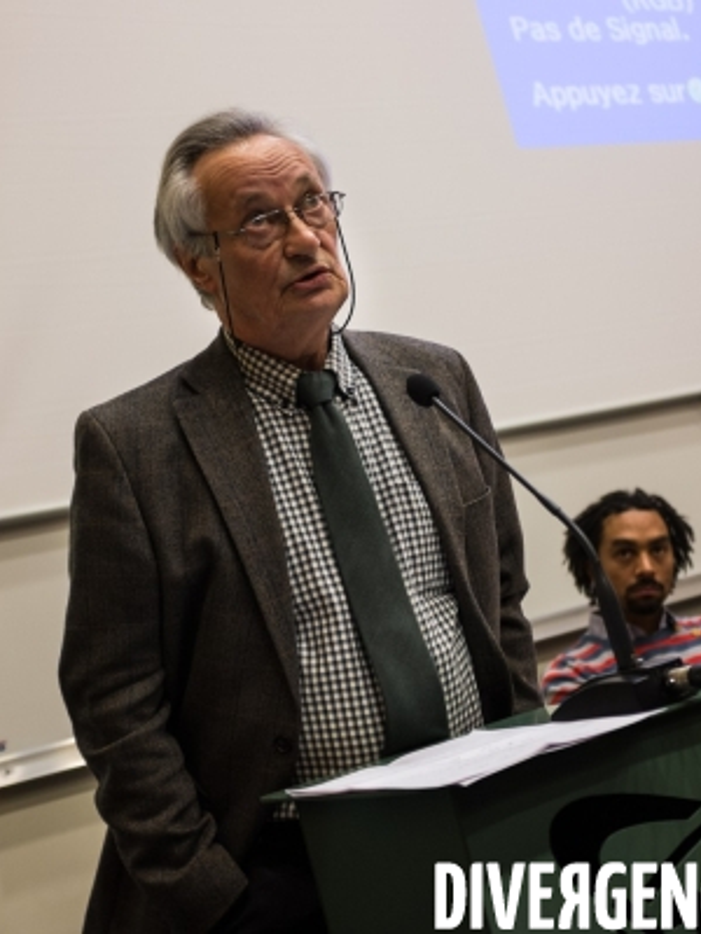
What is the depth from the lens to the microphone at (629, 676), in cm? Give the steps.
Opposite edges: (406, 379), (651, 710)
Physical size across the line of sight: about 38.5 cm
Size in pixels = sqrt((651 - 406)^2 + (710 - 379)^2) = 412 px
Focal length: about 1390 px
Depth = focal length * physical size / size in pixels = 1390 * 38.5 / 412 = 129.9 cm
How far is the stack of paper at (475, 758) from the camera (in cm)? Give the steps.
Opposite edges: (285, 795), (664, 710)
Physical size across the line of sight: about 32.6 cm
Size in pixels = sqrt((664 - 285)^2 + (795 - 710)^2) = 388 px
Depth = focal length * physical size / size in pixels = 1390 * 32.6 / 388 = 116.8 cm
